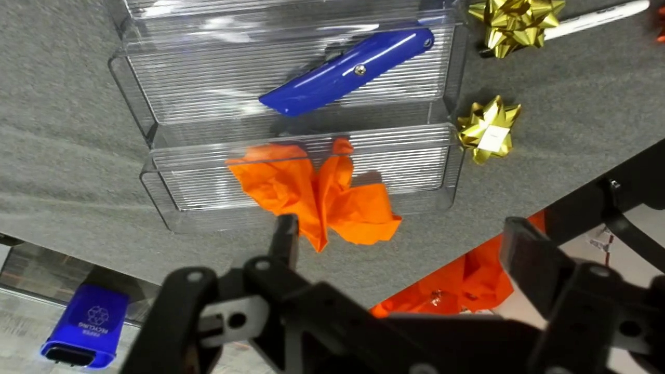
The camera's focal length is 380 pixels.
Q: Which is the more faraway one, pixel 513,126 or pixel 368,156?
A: Pixel 513,126
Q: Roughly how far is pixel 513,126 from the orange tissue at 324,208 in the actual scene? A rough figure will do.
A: 23 centimetres
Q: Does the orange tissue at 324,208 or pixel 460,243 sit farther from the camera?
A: Pixel 460,243
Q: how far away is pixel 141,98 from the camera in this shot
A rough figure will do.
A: 31 centimetres
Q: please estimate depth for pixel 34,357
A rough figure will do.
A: 206 centimetres
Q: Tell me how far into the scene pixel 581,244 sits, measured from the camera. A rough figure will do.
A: 148 centimetres
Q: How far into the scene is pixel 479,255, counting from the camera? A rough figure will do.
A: 138 centimetres
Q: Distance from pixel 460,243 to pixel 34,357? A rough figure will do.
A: 249 centimetres
